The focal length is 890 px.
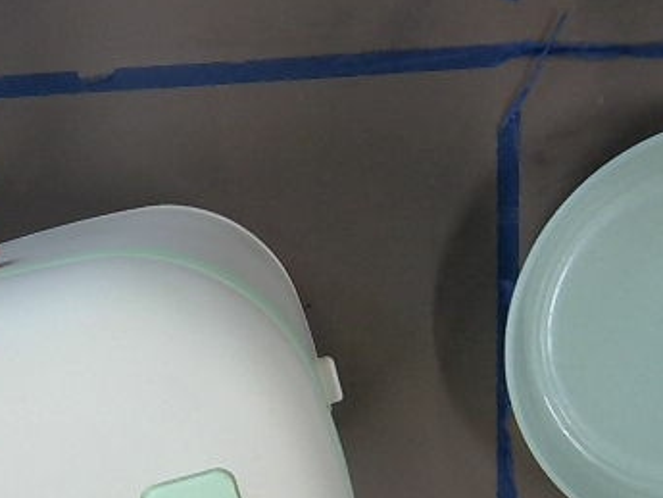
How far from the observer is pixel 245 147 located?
1.299 ft

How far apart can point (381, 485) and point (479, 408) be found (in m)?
0.060

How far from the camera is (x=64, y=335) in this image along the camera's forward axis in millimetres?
228

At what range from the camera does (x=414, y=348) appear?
418 mm

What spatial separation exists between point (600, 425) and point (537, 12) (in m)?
0.187

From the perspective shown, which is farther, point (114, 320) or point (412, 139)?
point (412, 139)

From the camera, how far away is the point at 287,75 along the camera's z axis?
1.282 feet

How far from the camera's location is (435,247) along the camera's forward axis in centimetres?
40.9

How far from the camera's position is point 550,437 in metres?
0.408

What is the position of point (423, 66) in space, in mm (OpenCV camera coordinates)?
(40, -80, 393)

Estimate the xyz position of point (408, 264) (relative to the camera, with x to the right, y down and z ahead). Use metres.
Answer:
(0.035, 0.007, 0.410)

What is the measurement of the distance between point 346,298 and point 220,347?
182 mm

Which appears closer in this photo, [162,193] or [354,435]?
[162,193]

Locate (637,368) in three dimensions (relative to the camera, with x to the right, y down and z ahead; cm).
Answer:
(13.8, 5.4, 41.3)

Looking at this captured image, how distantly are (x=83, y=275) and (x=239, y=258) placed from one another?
74 mm

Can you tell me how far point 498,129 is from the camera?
0.400 m

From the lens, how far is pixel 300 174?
1.310 ft

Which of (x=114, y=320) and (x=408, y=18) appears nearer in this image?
(x=114, y=320)

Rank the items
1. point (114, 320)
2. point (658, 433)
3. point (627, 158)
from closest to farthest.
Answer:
point (114, 320)
point (627, 158)
point (658, 433)

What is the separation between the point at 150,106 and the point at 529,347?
199 mm

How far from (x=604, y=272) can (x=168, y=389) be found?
23.8 cm

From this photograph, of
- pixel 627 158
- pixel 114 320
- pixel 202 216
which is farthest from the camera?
pixel 627 158

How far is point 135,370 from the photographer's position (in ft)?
0.748
